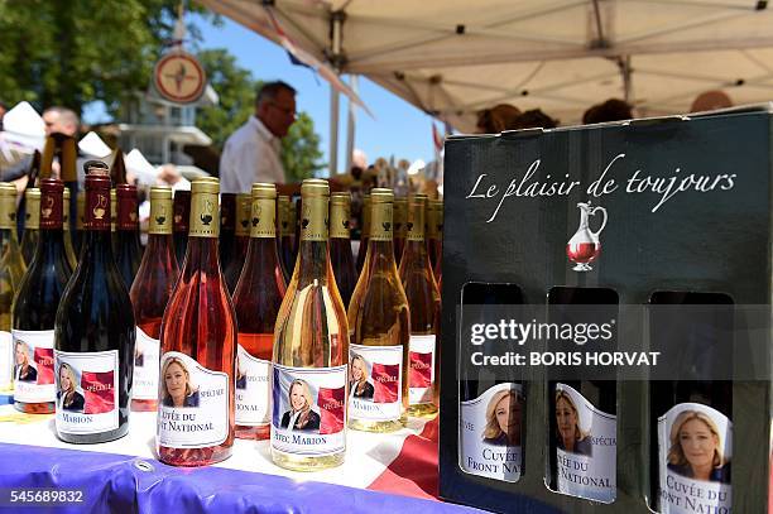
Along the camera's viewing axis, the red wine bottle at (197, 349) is 84.6 cm out.
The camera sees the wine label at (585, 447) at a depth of 73.4 cm.
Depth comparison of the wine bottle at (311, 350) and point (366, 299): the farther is point (366, 299).
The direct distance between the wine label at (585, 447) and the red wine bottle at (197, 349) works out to 39.8 cm.
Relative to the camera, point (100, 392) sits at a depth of 87.2 cm.
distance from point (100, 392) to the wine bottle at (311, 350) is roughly 23.0 cm
